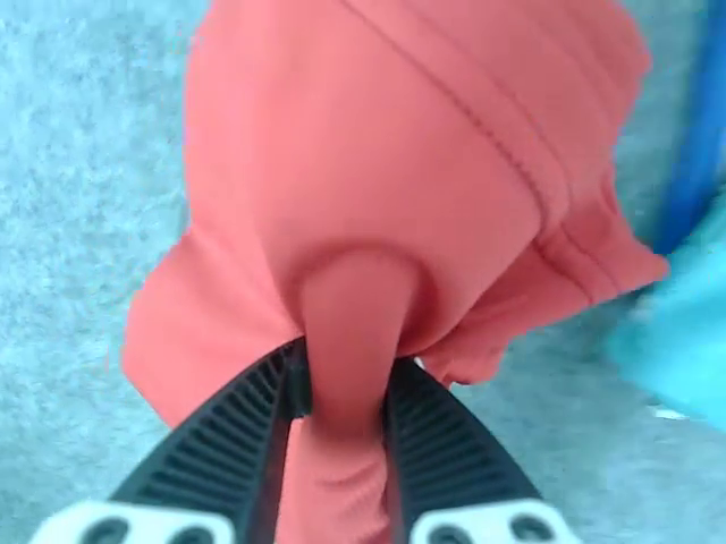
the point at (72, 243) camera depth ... 249 millimetres
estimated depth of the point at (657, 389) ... 189 millimetres
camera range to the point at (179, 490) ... 82 millimetres
